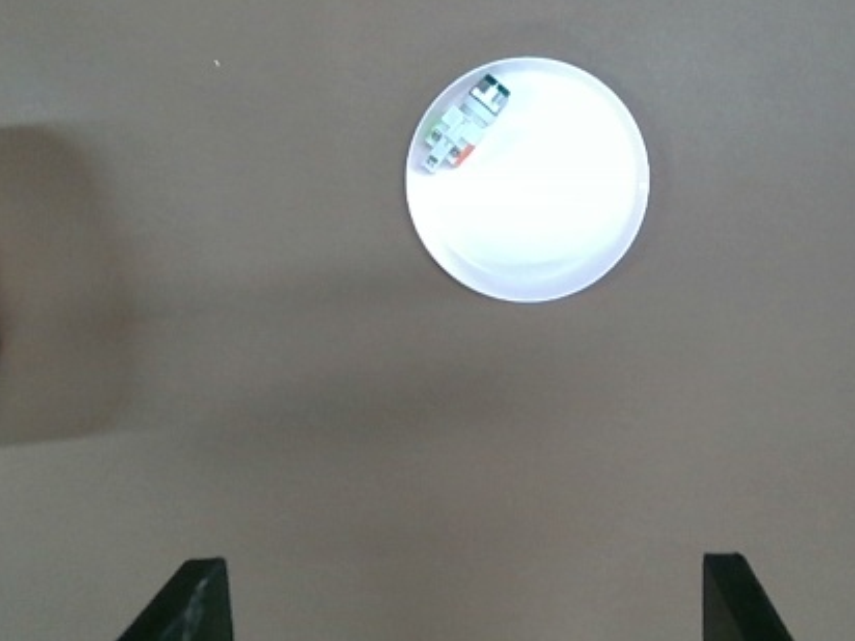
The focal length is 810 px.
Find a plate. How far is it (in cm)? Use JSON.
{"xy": [540, 212], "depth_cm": 62.6}
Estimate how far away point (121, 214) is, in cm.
63.9
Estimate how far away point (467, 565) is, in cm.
67.5
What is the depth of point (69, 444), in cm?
66.9
